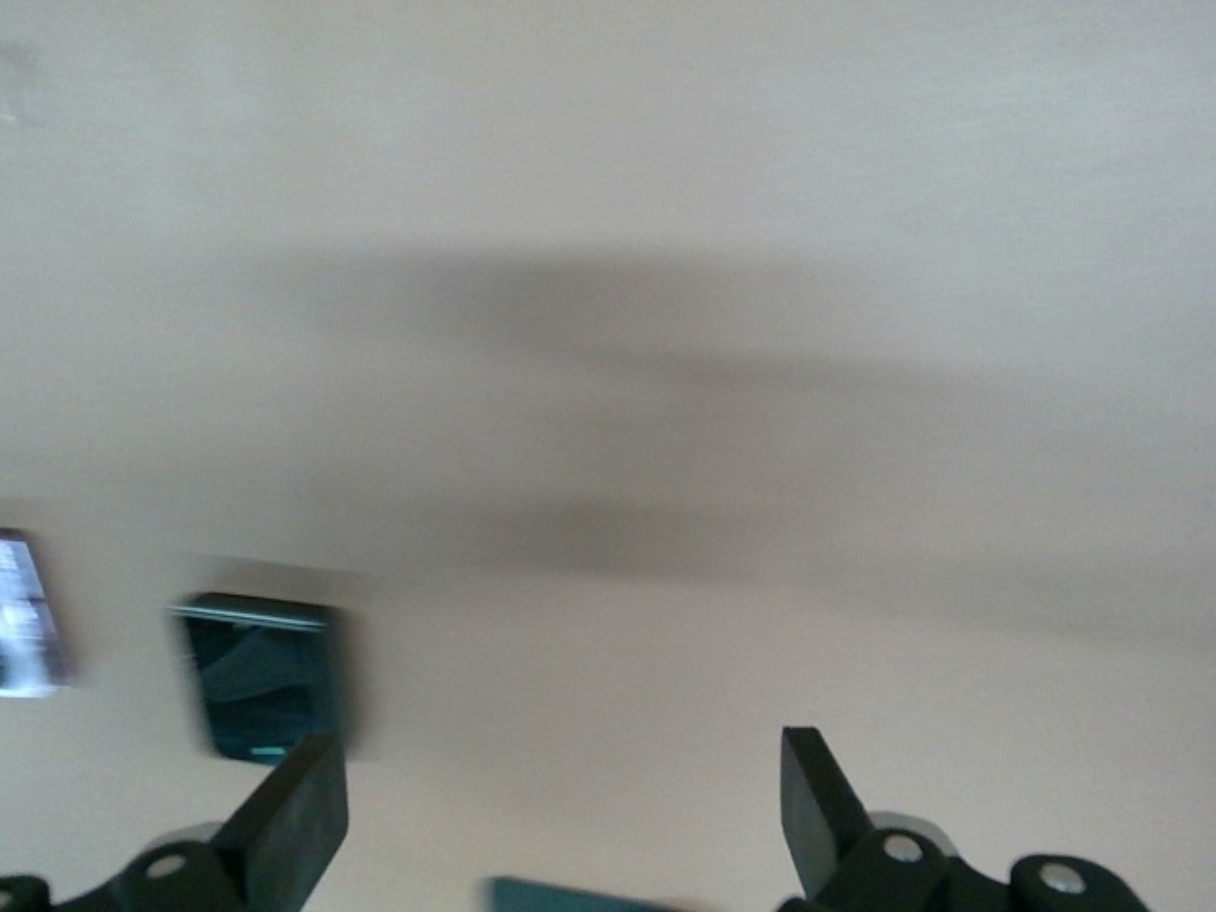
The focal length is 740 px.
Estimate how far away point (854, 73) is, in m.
0.227
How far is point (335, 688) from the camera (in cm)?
34.0
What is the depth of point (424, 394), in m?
0.290
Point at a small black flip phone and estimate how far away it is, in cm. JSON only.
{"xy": [266, 677], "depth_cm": 33.9}
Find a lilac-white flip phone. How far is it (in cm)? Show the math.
Pixel: (27, 618)
Edge pixels: (36, 559), (36, 698)
Apparent span = 698 - 559 = 139 px
Real span ≈ 7.2 cm
Distance = focal length * real span / apparent span = 740 * 7.2 / 139 = 38.3 cm
